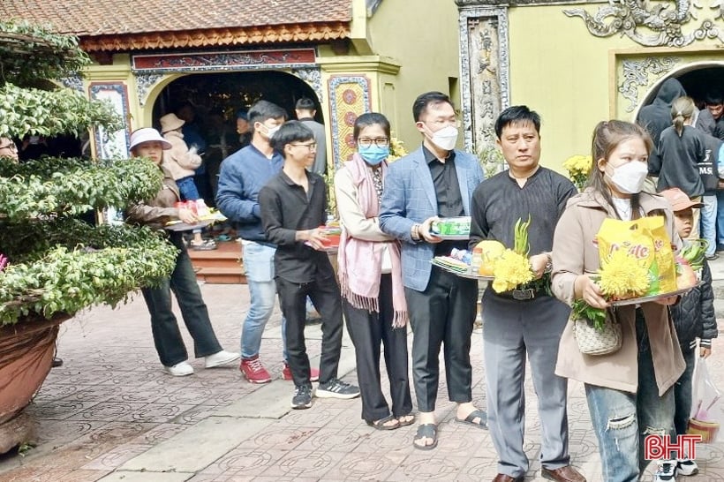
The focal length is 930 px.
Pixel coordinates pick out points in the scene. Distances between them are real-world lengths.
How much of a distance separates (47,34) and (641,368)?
3.75m

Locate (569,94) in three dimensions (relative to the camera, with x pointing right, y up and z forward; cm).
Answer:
(239, 169, 1072)

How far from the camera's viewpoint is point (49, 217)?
571 cm

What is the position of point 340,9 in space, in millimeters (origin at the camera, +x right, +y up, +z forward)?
(-286, 3061, 12281)

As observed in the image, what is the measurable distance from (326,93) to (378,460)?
8.45 m

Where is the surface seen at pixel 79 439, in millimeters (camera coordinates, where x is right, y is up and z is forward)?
(-1776, -1244, 5836)

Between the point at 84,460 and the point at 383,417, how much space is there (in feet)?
5.82

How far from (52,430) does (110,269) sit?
162 cm

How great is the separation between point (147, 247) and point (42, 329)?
0.78 meters

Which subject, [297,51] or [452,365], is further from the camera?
[297,51]

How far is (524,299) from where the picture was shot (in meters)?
4.43

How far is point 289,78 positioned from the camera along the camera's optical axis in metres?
15.3

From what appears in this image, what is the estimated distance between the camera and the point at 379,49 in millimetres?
12961

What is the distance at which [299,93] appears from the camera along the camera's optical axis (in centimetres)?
1536

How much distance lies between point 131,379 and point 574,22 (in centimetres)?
640

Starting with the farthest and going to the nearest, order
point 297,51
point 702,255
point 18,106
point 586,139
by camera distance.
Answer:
point 297,51 > point 586,139 > point 18,106 > point 702,255

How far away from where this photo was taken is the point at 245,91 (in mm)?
15617

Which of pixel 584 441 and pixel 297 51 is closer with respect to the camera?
pixel 584 441

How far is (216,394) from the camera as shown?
21.8 ft

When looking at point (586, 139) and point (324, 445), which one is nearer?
point (324, 445)

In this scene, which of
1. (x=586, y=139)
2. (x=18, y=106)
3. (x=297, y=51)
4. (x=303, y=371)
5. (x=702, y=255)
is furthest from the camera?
(x=297, y=51)

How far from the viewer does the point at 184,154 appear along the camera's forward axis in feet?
43.9

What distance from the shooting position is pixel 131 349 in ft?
27.7
